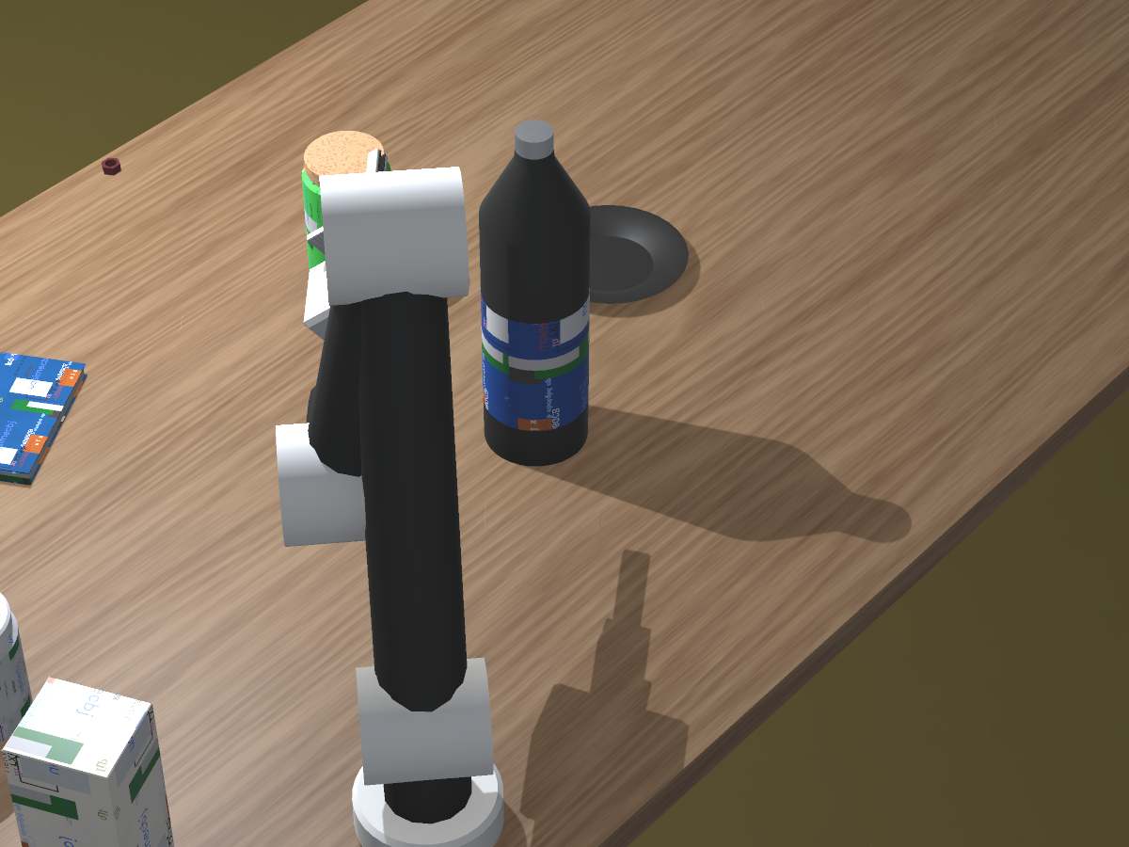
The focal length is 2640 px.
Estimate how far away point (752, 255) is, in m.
2.412
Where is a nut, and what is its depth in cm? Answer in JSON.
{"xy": [111, 166], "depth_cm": 250.9}
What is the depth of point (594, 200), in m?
2.472
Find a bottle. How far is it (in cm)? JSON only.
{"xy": [534, 305], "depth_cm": 208.6}
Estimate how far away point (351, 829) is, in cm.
191.7
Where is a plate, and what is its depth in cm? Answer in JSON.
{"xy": [632, 254], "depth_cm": 240.6}
